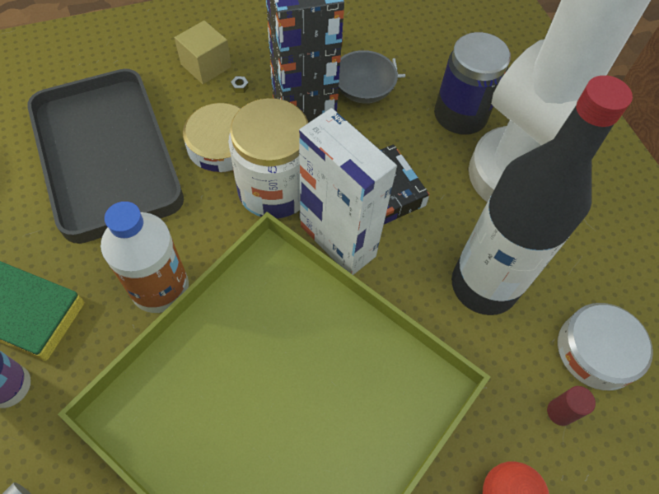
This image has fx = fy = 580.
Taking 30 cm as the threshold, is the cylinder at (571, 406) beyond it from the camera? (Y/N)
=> Y
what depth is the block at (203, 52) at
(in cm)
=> About 73.6 cm from the camera.
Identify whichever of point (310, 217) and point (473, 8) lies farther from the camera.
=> Looks like point (473, 8).
